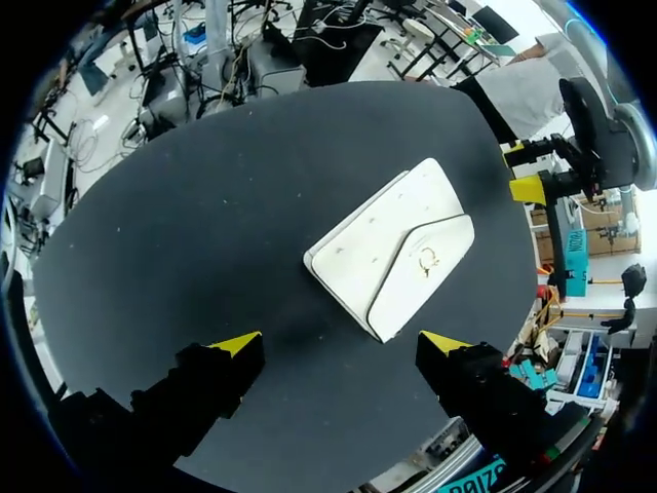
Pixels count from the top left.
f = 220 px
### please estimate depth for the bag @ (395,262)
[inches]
8.6 inches

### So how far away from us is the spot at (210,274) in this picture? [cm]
20.8 centimetres

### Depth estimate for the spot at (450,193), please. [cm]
24.8 centimetres

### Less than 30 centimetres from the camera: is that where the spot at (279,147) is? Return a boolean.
true

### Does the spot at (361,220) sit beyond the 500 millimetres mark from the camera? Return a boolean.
false

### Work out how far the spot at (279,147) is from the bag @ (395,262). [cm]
19.6 centimetres

